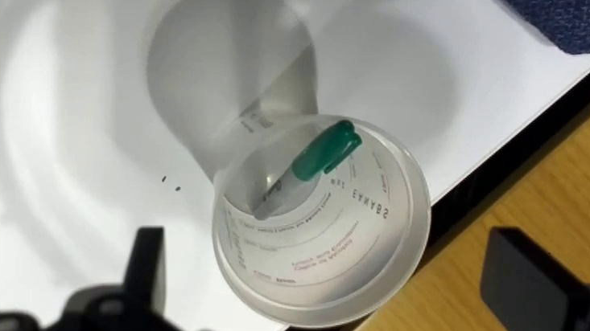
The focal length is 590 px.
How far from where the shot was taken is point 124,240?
33.4 cm

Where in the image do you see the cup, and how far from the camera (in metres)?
(335,233), 0.310 metres

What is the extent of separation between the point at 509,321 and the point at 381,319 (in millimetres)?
253

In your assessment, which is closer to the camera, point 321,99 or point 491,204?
point 321,99

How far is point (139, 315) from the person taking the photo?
0.11 m

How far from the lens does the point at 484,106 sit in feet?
1.25

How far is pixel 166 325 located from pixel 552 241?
364 millimetres

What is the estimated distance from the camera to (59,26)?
301 mm

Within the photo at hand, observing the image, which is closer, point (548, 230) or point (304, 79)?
point (304, 79)

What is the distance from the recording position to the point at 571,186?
1.346 feet

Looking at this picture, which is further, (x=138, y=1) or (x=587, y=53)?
(x=587, y=53)

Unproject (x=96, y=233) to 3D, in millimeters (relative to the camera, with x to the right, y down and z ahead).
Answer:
(-115, 39, 329)

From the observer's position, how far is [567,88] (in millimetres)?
392

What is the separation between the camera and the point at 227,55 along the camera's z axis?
0.33 m

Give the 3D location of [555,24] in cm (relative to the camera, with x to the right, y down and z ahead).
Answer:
(14.1, -7.7, 35.0)

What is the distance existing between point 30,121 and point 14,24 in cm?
5.2

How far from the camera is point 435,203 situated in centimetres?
38.7
